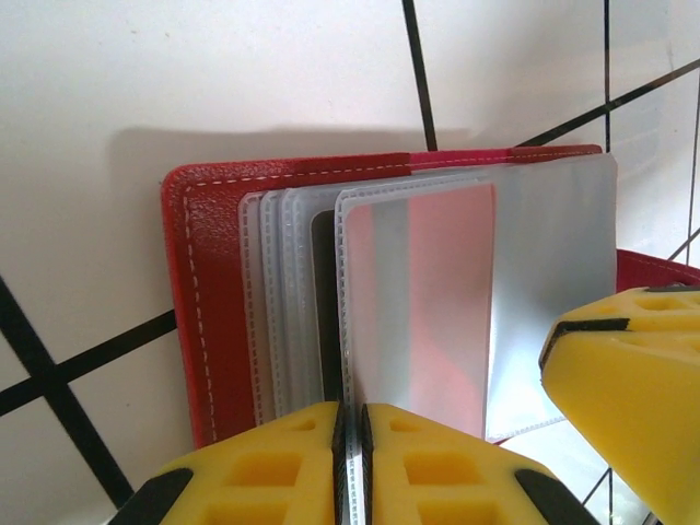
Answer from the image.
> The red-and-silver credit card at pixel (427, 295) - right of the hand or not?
Yes.
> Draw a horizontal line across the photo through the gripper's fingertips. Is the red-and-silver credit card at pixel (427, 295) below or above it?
Above.
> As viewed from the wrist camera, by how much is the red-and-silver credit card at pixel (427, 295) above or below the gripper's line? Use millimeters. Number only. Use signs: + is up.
20
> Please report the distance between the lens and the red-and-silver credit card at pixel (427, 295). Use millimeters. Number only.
103
